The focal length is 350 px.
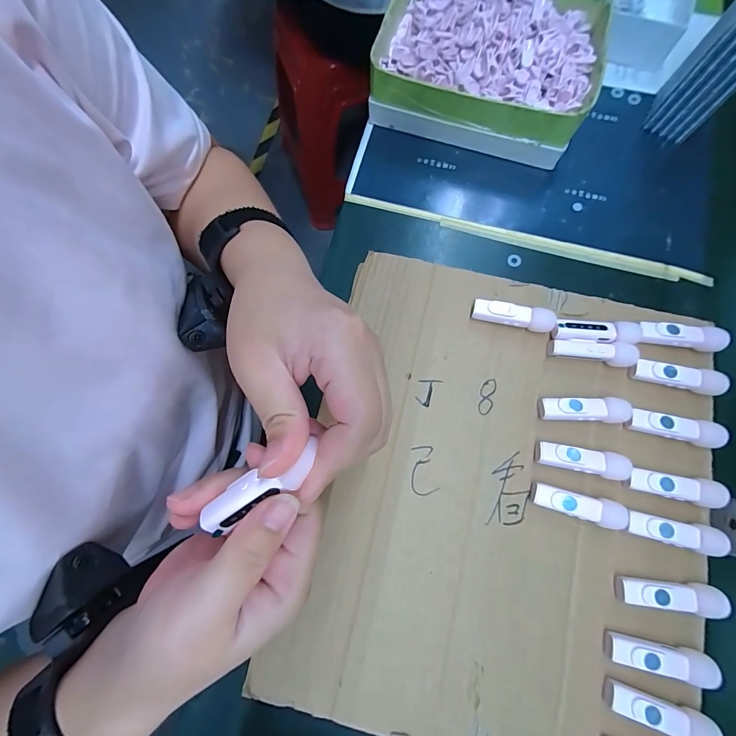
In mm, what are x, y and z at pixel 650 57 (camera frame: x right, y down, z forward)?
(332, -365, 416)

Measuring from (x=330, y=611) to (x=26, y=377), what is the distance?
23.1cm

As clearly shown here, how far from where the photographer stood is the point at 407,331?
0.979 feet

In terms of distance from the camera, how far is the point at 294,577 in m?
0.16

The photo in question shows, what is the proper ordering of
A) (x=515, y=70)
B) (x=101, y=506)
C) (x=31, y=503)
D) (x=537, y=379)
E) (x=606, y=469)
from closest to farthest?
(x=31, y=503) < (x=101, y=506) < (x=606, y=469) < (x=537, y=379) < (x=515, y=70)

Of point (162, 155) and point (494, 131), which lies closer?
point (162, 155)

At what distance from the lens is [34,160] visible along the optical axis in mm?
153

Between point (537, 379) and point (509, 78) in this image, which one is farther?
point (509, 78)

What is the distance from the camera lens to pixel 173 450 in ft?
0.88

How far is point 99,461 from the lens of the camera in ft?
0.68

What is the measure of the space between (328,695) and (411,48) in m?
0.61

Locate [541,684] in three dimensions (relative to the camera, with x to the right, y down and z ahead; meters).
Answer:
(0.118, 0.215, 0.241)

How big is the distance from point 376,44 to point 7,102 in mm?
380

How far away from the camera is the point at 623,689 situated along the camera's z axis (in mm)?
228

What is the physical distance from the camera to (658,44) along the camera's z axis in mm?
403

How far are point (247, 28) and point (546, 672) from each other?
6.307ft

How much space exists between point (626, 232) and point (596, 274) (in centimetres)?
6.1

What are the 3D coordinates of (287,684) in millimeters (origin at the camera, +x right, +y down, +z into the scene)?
(-55, 218, 244)

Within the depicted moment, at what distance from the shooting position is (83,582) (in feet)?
0.64

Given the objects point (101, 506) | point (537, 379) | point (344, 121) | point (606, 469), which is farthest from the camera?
point (344, 121)

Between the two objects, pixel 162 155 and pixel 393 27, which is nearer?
pixel 162 155

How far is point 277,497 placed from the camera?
0.15 metres

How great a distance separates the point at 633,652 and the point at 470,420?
0.18m
